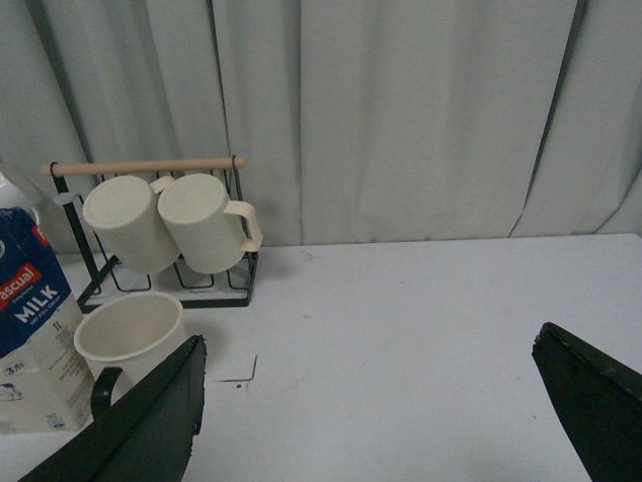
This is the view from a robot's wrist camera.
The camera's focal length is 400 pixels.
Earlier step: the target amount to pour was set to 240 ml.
### Depth to the spot at 479,291, please. In cm, please. Roughly is fine.
54

### Compute the norm of the vector from the cup seen at 132,327 to the milk seen at 32,312. In cm, please. Roughly is fine.
11

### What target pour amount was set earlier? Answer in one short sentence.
The target pour amount was 240 ml.

### Depth check: is the milk seen at 32,312 in front of the cup seen at 132,327 from the camera's point of view? Answer yes or no.
yes

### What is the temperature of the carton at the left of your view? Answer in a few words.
Can't tell from the photo.

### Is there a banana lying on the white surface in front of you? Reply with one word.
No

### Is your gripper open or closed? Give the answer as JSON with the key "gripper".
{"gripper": "open"}

